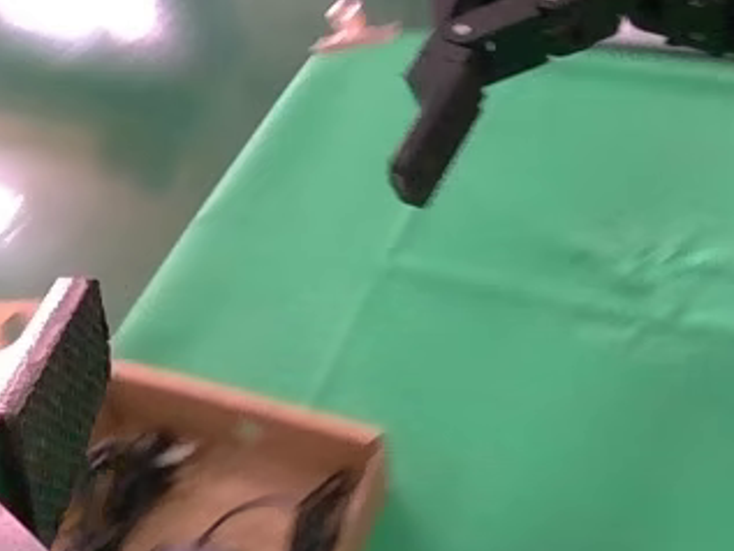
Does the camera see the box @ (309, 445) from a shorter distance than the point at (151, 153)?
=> Yes
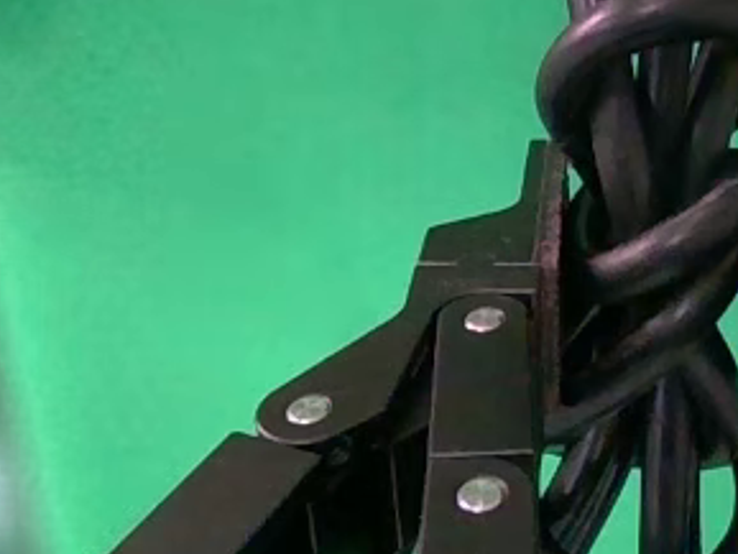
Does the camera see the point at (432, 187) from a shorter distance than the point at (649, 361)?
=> No
